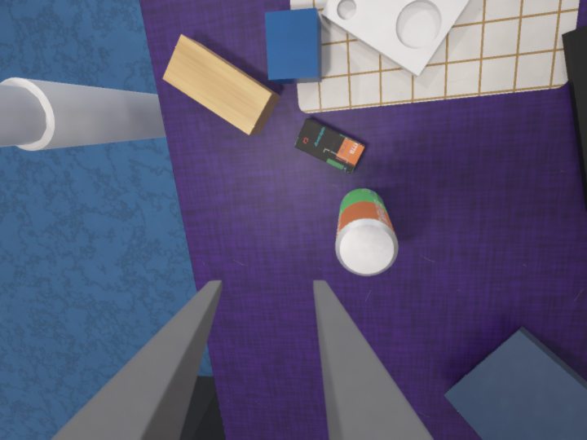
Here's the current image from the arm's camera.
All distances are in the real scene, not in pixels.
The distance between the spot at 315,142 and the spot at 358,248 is 0.147 m.
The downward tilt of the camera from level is 70 degrees.
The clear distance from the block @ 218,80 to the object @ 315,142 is 0.041 m.
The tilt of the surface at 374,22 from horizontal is 0 degrees.
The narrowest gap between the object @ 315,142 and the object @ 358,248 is 0.022 m.
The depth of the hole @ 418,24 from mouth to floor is 0.009 m.
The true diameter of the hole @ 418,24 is 0.044 m.
